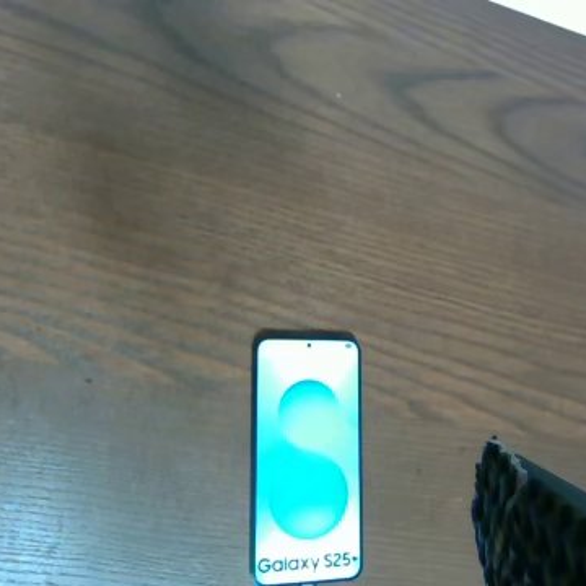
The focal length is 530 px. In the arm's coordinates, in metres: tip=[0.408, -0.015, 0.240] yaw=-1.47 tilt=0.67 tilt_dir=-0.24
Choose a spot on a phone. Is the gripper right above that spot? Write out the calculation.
Phone: at (305, 472)
Where the gripper would land: (128, 409)
Error right in the picture ≈ 0.114 m
Error up in the picture ≈ -0.041 m
Picture right, in the arm's axes = (cos(yaw), sin(yaw)) = (cos(-1.47), sin(-1.47)) = (0.101, -0.995)
Picture up, in the arm's axes = (-sin(yaw), cos(yaw)) = (0.995, 0.101)
Move = error right · picture right + error up · picture up = 0.114 · (0.101, -0.995) + (-0.041) · (0.995, 0.101) = (-0.029, -0.118) m
Target = tip + move = (0.408, -0.015) + (-0.029, -0.118) = (0.379, -0.133) m
Distance to move = √((-0.029)² + (-0.118)²) = 0.122 m
Lined up (within 0.02 m)? 0.122 ≥ 0.02, so no
